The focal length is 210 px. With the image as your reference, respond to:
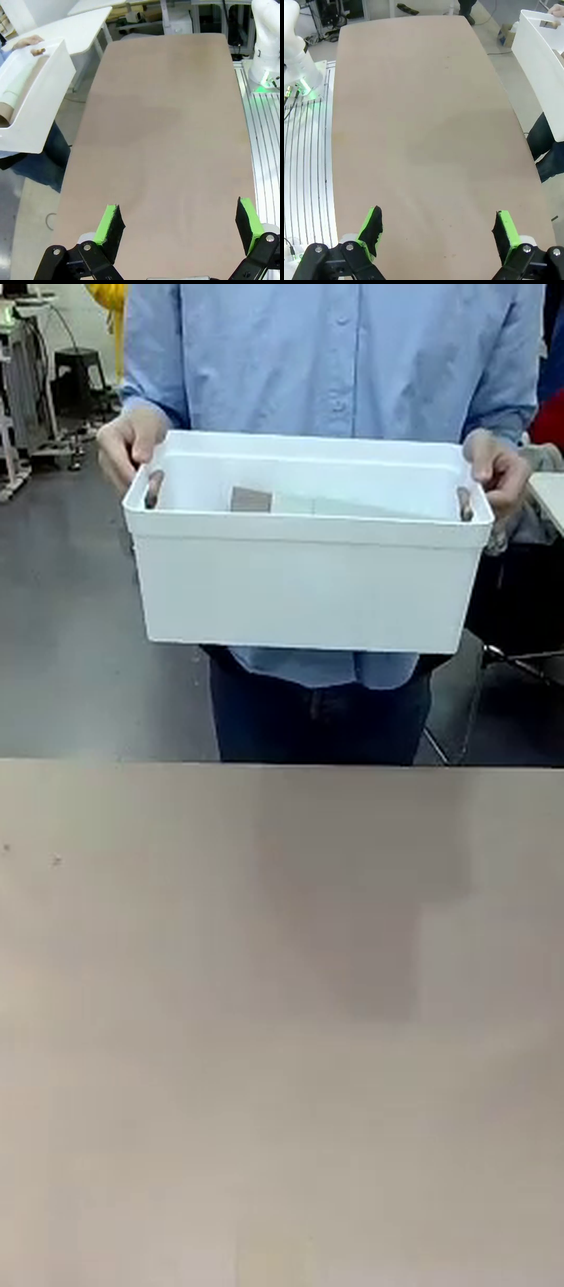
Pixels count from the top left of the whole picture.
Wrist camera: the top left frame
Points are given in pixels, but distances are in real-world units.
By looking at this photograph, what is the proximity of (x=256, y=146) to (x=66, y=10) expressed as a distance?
7.650 feet

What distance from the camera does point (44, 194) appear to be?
1740mm

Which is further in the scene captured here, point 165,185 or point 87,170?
point 87,170

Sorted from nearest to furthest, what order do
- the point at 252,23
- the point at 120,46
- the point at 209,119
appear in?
the point at 209,119, the point at 120,46, the point at 252,23

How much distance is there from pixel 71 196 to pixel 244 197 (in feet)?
1.72

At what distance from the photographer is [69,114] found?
2.13 metres

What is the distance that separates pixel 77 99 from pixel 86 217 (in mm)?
1837

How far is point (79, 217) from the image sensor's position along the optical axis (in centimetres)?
60.2

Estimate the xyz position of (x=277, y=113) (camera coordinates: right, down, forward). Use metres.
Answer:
(0.591, -0.121, 0.773)

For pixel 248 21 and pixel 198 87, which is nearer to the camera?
pixel 198 87

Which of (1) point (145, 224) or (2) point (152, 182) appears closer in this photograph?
(1) point (145, 224)

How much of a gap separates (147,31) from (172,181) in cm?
251.7

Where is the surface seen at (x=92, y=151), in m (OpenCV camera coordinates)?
(-0.163, 0.038, 0.715)

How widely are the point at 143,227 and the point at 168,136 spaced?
0.958 ft

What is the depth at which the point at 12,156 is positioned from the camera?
75.0 cm

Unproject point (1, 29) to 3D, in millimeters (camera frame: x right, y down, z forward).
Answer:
(-1685, -1313, 1902)

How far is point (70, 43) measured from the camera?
1186 millimetres

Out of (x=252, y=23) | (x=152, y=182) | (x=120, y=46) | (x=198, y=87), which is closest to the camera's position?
(x=152, y=182)

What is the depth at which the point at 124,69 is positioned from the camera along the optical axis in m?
0.90

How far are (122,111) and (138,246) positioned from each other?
469 mm

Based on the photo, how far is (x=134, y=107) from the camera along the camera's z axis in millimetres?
772

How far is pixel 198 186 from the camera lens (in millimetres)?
570

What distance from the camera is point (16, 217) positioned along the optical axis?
1.68 m
